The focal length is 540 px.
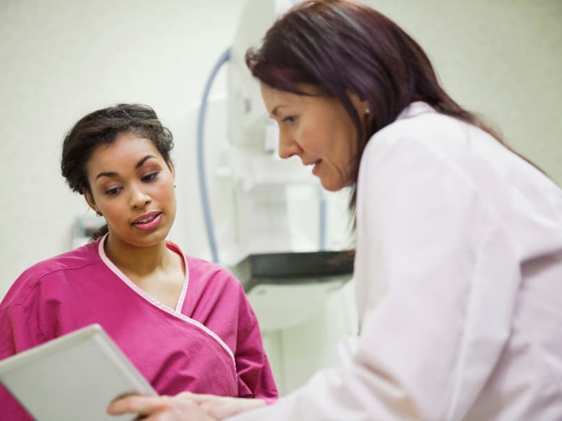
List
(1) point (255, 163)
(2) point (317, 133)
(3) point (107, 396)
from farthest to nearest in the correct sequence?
(1) point (255, 163)
(2) point (317, 133)
(3) point (107, 396)

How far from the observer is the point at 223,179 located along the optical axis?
1762 millimetres

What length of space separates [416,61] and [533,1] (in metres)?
1.91

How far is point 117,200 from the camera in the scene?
956mm

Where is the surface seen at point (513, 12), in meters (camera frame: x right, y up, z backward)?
(1.01, 0.86, -2.36)

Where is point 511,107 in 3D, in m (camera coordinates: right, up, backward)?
(0.98, 0.44, -2.31)

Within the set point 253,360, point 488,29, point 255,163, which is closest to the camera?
point 253,360

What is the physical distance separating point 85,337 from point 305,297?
41.7 inches

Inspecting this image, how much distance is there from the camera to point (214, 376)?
93 cm

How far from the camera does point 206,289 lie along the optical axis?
1037 millimetres

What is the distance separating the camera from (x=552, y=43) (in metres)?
2.38

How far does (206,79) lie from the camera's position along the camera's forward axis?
77.3 inches

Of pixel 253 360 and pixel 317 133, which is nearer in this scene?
pixel 317 133

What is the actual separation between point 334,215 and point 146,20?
3.16 feet

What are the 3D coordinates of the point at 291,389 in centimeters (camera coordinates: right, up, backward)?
(3, -61, -185)

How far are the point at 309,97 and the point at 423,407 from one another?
472mm

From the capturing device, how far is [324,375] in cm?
68

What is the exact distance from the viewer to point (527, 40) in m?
2.36

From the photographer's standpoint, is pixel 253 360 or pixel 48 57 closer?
pixel 253 360

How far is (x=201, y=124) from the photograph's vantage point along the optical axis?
1789 mm

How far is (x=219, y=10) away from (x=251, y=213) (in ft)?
2.92

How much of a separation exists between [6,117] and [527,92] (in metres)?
2.02

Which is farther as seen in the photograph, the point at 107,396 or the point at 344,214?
the point at 344,214
